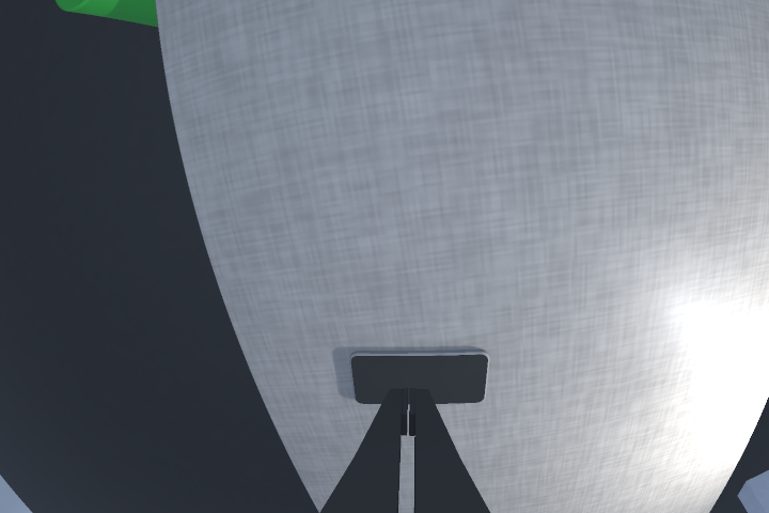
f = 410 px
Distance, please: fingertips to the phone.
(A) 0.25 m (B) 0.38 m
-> A
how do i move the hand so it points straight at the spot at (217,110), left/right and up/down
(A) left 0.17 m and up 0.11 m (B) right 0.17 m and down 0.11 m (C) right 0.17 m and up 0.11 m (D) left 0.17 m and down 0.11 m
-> A
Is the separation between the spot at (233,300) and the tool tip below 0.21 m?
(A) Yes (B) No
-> B
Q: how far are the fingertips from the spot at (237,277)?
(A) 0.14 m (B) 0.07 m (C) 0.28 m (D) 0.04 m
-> C
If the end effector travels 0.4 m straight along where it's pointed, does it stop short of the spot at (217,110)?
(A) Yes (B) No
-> B
